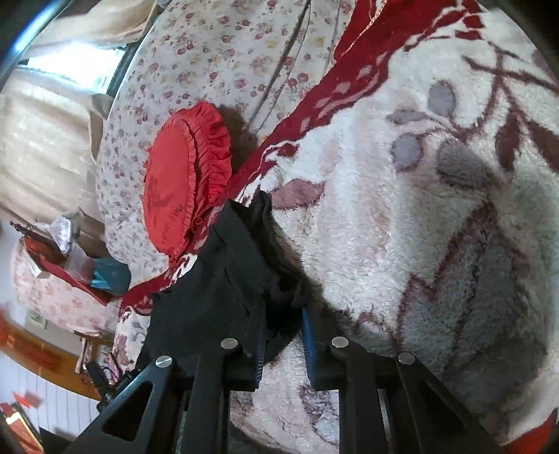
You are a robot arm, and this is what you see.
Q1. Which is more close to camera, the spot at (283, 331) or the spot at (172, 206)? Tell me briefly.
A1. The spot at (283, 331) is closer to the camera.

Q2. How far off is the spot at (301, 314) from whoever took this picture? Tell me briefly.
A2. It's about 110mm away.

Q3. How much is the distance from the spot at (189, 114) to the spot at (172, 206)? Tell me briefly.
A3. roughly 217mm

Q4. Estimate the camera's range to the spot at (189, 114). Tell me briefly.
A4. About 391mm from the camera.

